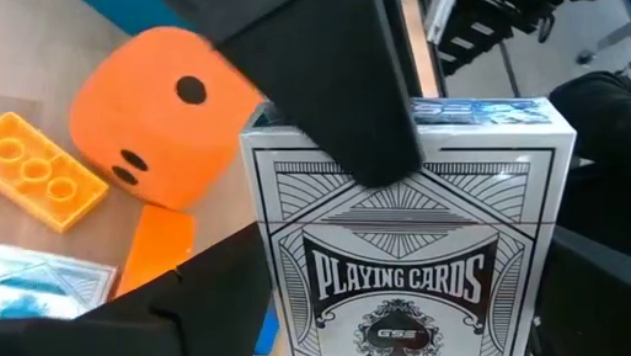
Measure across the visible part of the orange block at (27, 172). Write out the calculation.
True span: about 3.4 cm
Edge pixels: (10, 197), (50, 141)
Span in pixels = sqrt((50 - 10)^2 + (197 - 141)^2) = 69 px
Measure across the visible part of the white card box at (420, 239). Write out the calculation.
True span: about 6.2 cm
Edge pixels: (264, 241), (550, 238)
Span in pixels = sqrt((550 - 264)^2 + (241 - 238)^2) = 286 px
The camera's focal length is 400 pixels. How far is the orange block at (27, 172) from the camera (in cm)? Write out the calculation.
Distance from the camera = focal length * true span / span in pixels = 400 * 3.4 / 69 = 19.7 cm
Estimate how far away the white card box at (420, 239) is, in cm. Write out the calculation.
Distance from the camera = focal length * true span / span in pixels = 400 * 6.2 / 286 = 8.7 cm
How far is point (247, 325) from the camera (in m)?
0.085
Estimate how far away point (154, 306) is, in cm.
6.1
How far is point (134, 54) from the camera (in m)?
0.204
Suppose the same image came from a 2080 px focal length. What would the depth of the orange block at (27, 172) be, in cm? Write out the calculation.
Distance from the camera = focal length * true span / span in pixels = 2080 * 3.4 / 69 = 102.5 cm
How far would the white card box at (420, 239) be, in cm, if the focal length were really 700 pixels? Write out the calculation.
Distance from the camera = focal length * true span / span in pixels = 700 * 6.2 / 286 = 15.2 cm
